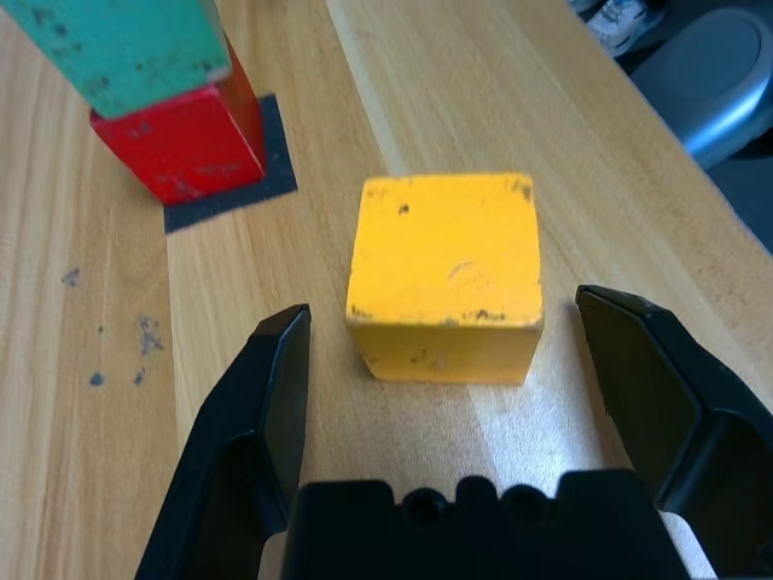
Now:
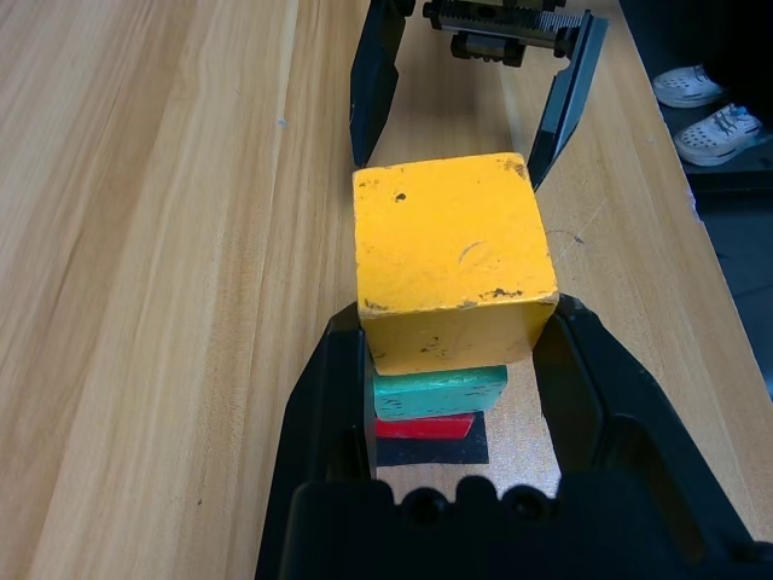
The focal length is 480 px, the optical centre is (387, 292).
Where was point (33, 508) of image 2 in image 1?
out of view
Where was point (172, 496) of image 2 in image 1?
out of view
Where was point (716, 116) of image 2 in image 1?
[603, 10]
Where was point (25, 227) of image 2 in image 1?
out of view
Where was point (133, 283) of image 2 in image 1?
out of view
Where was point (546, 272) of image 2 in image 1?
moved
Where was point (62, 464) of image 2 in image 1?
out of view
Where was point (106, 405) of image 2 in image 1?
out of view
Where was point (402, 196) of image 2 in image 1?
moved
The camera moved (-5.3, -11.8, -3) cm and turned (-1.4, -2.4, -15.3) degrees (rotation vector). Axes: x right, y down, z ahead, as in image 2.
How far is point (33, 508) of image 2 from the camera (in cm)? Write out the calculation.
Same point in image 1: out of view, so can't triangulate
Depth ≈ 19.6 cm
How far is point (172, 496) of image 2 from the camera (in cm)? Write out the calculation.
Same point in image 1: out of view, so can't triangulate
Depth ≈ 19.7 cm
